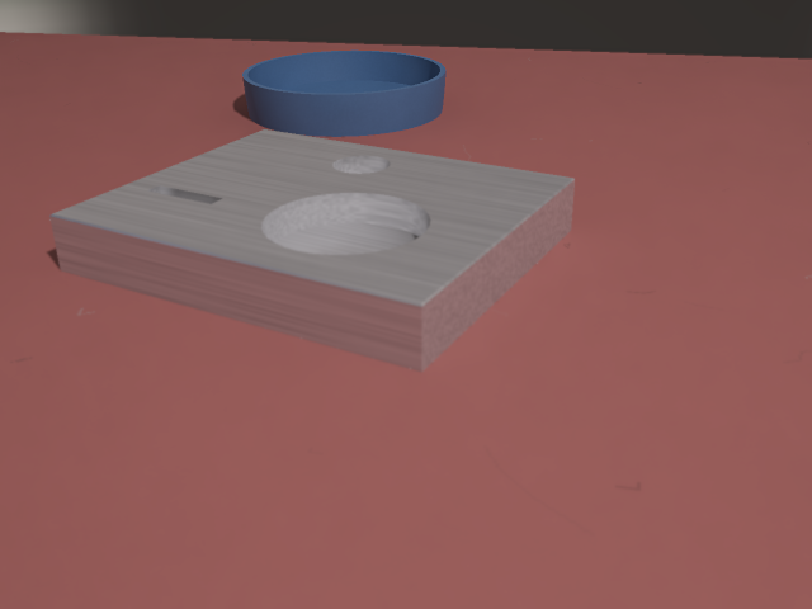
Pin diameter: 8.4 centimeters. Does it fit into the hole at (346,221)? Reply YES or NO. NO.
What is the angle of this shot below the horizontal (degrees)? 27
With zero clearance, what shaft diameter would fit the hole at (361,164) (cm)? 1.8
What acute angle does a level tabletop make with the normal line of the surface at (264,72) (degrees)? 3
